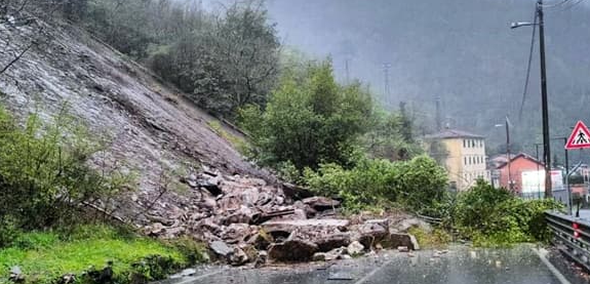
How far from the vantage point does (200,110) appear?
34991 mm

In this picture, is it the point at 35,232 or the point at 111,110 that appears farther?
the point at 111,110

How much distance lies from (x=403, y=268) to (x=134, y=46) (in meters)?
30.1

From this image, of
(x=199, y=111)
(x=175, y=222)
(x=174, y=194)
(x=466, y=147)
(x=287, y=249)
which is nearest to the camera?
(x=287, y=249)

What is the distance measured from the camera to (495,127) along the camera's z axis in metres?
41.1

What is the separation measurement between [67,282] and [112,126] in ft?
41.0

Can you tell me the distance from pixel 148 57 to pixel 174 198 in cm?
2229

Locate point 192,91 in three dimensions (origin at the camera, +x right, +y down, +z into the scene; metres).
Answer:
(-6.79, -3.33, 36.52)

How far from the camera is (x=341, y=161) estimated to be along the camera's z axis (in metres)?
23.6

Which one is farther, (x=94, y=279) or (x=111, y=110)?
(x=111, y=110)

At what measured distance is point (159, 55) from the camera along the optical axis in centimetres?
3637

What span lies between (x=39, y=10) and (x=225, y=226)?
9.88 meters

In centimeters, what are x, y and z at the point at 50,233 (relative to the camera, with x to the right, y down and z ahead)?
(-454, 170, 1017)

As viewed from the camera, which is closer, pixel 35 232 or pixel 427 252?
pixel 35 232

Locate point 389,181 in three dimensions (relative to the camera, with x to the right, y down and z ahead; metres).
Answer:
(3.15, 1.34, 18.53)

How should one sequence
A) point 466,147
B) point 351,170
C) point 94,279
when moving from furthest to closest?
1. point 466,147
2. point 351,170
3. point 94,279

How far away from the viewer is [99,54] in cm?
2872

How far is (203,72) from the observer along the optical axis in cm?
3596

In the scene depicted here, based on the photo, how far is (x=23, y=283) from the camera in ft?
25.1

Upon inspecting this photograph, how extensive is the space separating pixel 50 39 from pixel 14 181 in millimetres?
16378

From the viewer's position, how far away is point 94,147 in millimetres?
11828

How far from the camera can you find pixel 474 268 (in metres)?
10.2

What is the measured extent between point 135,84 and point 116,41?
9101 mm
